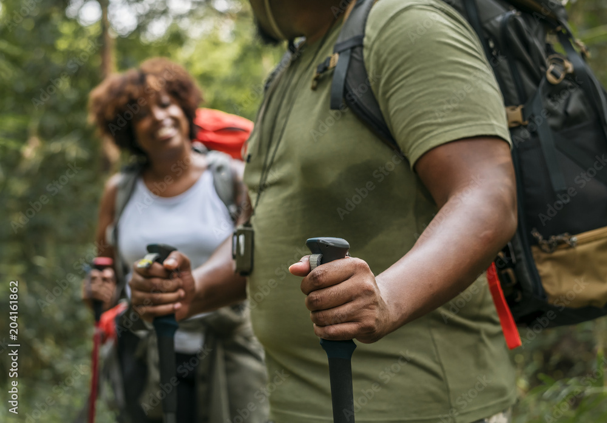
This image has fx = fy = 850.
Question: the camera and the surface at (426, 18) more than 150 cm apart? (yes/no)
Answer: no

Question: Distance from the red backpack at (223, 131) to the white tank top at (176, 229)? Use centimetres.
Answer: 42.6

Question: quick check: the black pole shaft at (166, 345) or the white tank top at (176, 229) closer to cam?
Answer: black pole shaft

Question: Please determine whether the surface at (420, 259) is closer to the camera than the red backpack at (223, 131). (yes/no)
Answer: yes

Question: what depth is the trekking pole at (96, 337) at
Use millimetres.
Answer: 2249

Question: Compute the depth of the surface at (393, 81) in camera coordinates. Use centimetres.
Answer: 120.9

